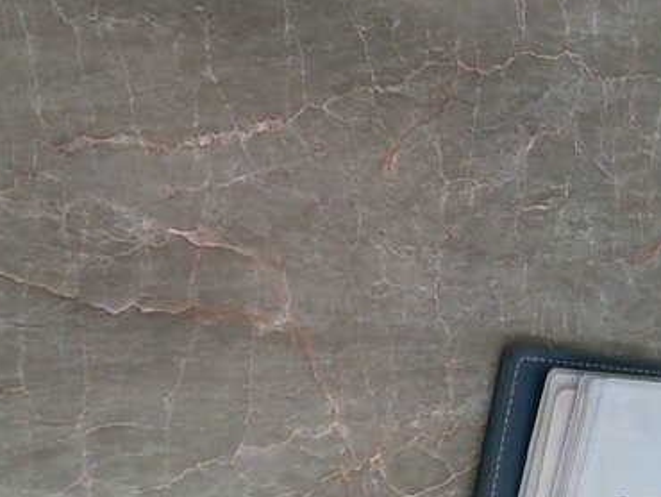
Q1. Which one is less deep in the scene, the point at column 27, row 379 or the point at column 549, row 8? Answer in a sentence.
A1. The closer one is the point at column 27, row 379.

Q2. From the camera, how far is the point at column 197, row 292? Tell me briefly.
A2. Roughly 186 millimeters from the viewpoint.

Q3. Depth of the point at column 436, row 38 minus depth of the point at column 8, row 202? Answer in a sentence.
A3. It's 39 millimeters farther away.

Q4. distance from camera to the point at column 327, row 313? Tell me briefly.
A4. Looks like 201 millimeters.

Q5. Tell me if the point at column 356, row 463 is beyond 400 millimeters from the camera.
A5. no

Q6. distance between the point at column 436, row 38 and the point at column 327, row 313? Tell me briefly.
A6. approx 84 millimeters

